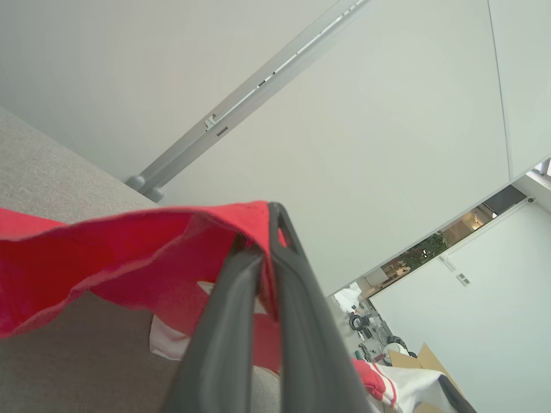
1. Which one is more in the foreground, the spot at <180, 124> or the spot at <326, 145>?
The spot at <180, 124>
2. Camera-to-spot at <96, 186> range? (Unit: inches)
Approx. 14.4 in
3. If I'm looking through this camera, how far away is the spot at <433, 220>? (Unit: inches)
Approx. 49.4 in
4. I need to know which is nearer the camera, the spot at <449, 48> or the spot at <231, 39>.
The spot at <231, 39>
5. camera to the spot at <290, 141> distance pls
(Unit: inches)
Approx. 31.4 in
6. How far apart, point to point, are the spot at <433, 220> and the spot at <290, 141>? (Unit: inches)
Approx. 32.3 in
